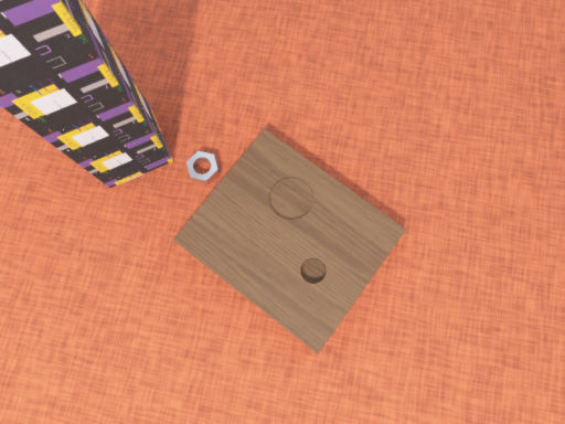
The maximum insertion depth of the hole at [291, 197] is 0.4 centimeters.
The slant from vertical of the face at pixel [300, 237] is 90°.
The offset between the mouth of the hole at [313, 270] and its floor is 0.9 centimeters.
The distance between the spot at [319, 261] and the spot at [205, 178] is 12.4 centimeters.
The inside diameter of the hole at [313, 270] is 2.1 centimeters.
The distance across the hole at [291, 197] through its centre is 3.9 centimeters.
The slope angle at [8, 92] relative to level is 90°.
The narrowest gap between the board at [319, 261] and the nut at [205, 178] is 1.0 centimeters.
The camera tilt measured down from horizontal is 76°.
